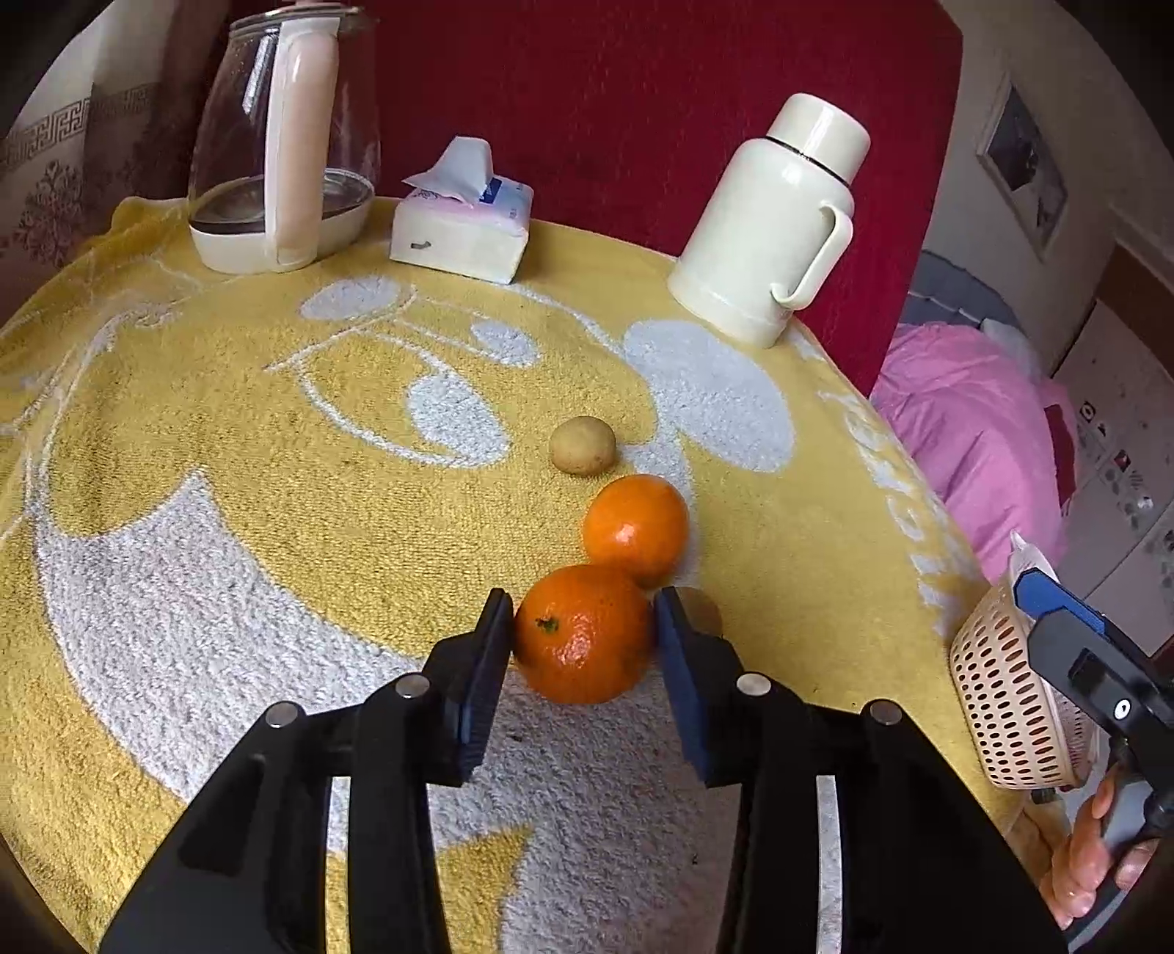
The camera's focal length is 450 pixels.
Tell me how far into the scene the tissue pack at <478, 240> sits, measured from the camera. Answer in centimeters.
26.4 cm
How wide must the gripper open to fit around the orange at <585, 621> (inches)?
1.4 in
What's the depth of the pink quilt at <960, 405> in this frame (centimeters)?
92.1 cm
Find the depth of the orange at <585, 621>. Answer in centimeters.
10.6 cm
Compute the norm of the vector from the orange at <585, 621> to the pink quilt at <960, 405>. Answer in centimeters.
135.9 cm
